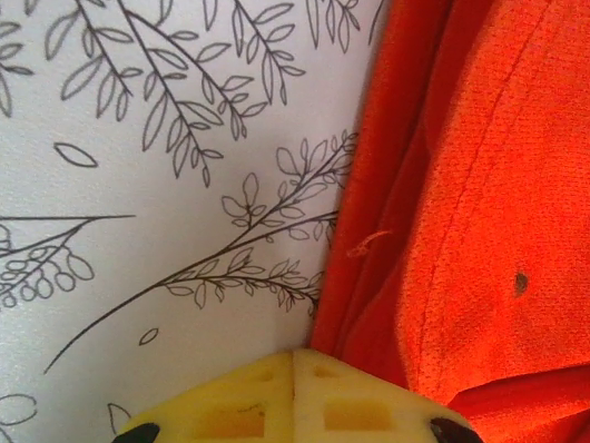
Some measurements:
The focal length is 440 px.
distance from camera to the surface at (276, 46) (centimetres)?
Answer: Approximately 6.5 centimetres.
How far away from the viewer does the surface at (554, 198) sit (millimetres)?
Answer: Approximately 109 millimetres.
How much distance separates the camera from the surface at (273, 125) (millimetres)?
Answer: Approximately 69 millimetres.
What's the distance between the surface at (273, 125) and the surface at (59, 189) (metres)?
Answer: Approximately 0.033 metres.
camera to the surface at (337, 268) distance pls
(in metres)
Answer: Approximately 0.086 metres.
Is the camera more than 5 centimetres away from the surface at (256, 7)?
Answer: Yes.
